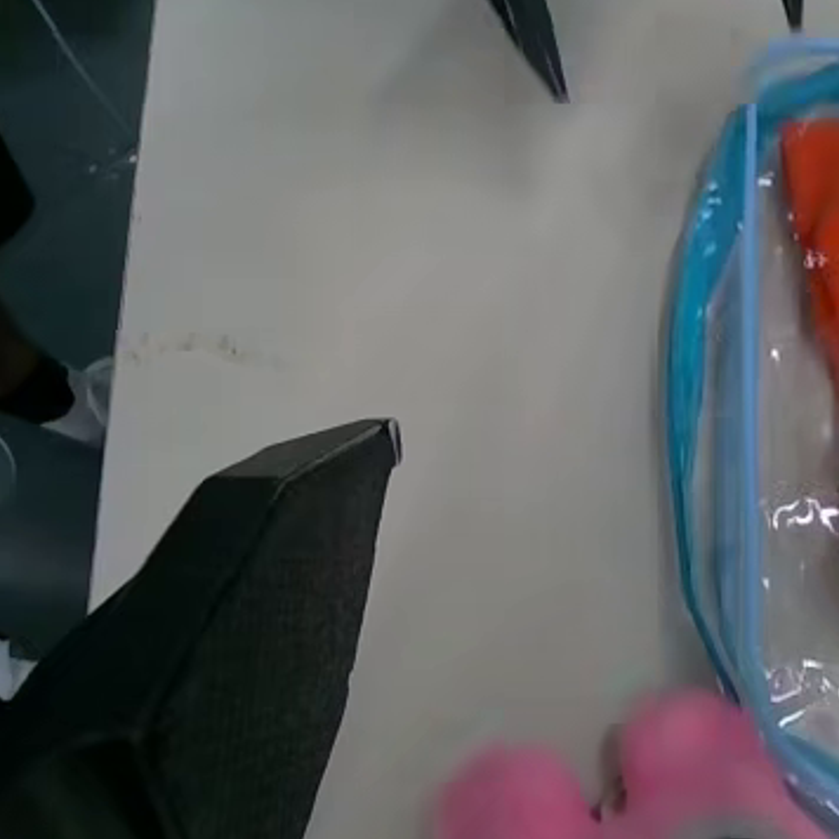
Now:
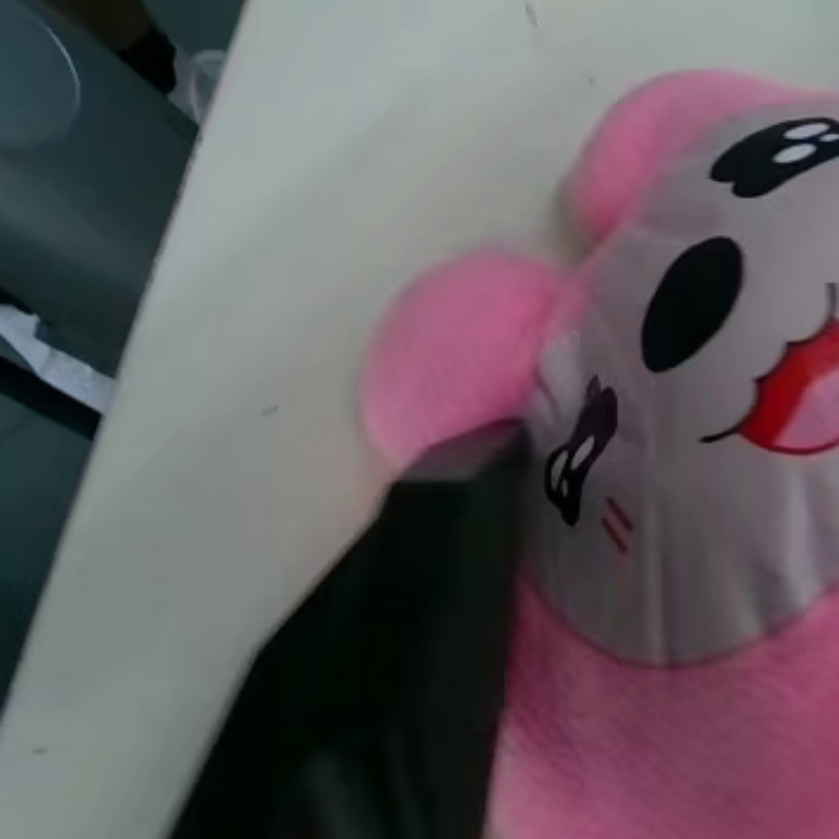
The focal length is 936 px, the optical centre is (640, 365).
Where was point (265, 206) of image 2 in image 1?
[165, 536]
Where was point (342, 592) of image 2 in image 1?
on the gripper
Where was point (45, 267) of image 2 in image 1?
[14, 601]
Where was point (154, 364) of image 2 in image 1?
hidden
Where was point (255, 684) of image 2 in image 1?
on the gripper
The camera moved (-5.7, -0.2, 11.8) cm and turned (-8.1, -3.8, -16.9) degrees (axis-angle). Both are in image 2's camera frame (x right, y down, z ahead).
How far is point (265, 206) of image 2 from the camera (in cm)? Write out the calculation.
Same point in image 1: (165, 536)
Lens distortion: small
Corrected for the turn = (165, 536) rotated by (8.1, 3.8, 16.9) degrees = (233, 270)
Parallax in y = 270 - 206 = 64 px
Pixels from centre = 270 - 365 = -95 px
Depth = (focal length * move down - pixels from centre * move ahead) / parallax = (936 * (-0.2) - (-95) * 11.8) / 64 = (-187.2 - (-1121)) / 64 = 933.8 / 64 = 14.6 cm
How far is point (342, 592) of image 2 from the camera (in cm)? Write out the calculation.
Same point in image 1: it moves with the camera, so can't triangulate
Estimated depth ≈ 7.0 cm
